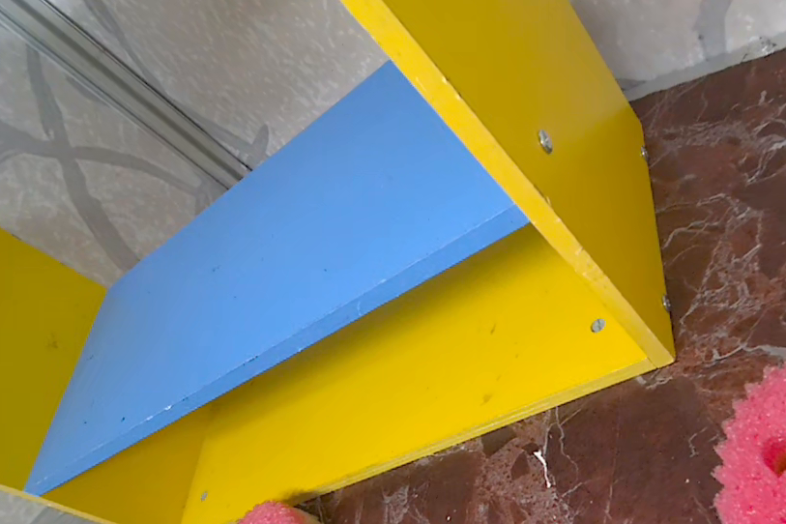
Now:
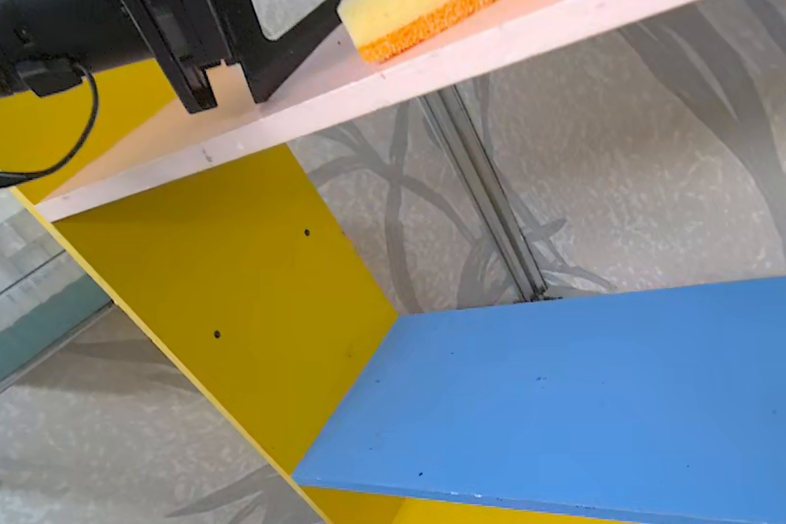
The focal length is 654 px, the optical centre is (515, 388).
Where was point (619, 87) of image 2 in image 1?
out of view
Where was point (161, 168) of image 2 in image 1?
out of view
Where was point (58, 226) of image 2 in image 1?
out of view
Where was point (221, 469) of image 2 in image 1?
out of view
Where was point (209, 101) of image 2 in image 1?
out of view
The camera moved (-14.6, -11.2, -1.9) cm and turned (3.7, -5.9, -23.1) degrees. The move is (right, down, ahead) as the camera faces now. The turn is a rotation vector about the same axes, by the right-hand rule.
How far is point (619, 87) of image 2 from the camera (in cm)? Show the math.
Same point in image 1: out of view, so can't triangulate
Depth by eye ~ 61.1 cm
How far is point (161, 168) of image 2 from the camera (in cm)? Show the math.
Same point in image 1: out of view, so can't triangulate
Depth by eye ~ 34.1 cm
